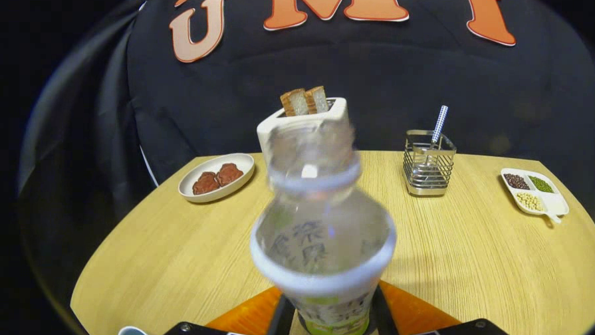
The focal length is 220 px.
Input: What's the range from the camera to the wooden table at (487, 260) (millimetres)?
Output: about 167 mm
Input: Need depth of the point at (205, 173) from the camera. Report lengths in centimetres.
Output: about 50.5 cm
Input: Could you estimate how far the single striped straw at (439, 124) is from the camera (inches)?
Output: about 12.6 in
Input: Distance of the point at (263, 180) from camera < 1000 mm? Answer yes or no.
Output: yes
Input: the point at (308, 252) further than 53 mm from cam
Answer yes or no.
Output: yes
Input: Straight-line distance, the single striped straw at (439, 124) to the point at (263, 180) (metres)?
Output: about 0.376 m
